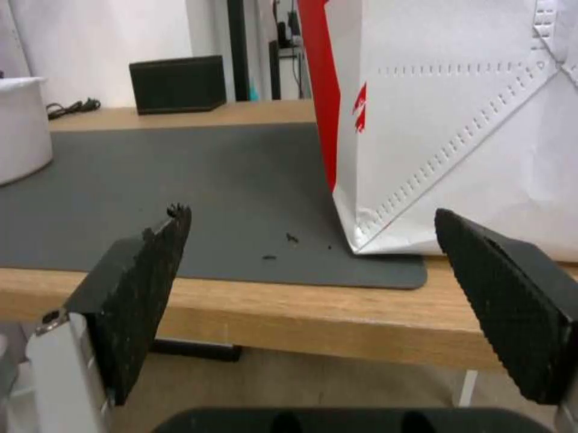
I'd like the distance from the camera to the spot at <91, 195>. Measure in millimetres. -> 355 millimetres
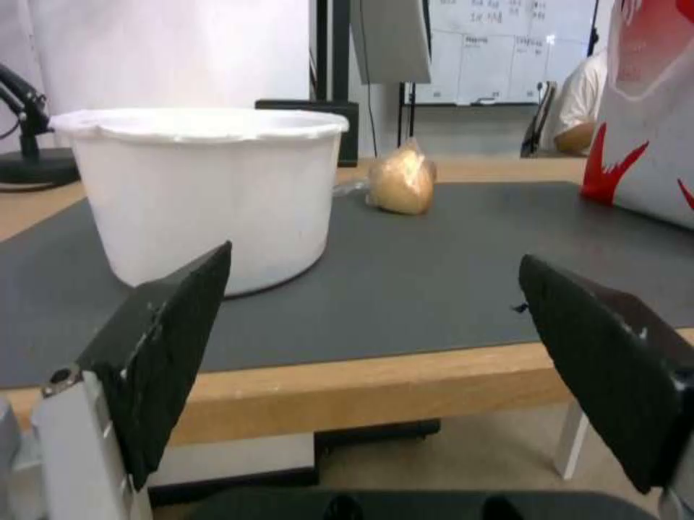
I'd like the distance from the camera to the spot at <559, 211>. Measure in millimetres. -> 475 millimetres
